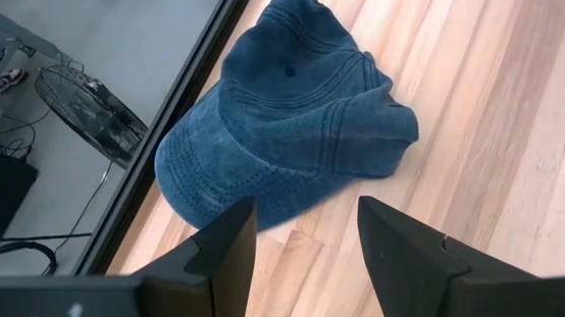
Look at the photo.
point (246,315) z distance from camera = 23.6cm.
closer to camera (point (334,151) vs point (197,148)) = Point (334,151).
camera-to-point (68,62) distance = 229.1cm.
